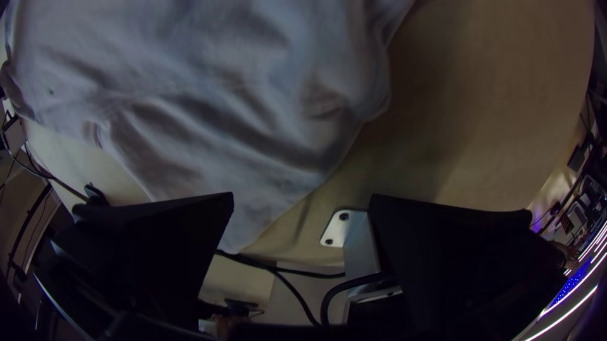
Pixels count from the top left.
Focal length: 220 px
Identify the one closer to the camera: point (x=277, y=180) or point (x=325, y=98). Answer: point (x=325, y=98)
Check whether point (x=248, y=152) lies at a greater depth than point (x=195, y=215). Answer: yes
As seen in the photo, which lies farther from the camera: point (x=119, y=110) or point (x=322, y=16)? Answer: point (x=119, y=110)
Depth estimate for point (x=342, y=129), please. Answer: 0.111 m
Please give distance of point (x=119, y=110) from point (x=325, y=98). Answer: 0.135 m
